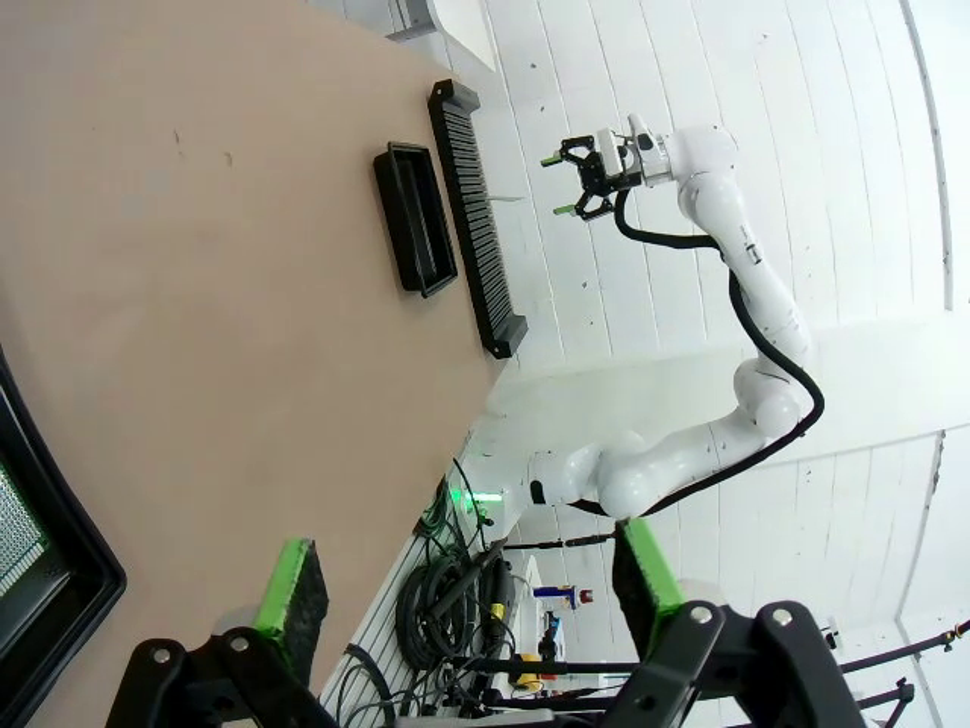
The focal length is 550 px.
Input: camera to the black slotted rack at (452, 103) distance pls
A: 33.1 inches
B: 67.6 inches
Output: A
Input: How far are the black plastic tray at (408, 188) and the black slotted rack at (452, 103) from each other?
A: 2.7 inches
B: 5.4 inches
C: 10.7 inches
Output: C
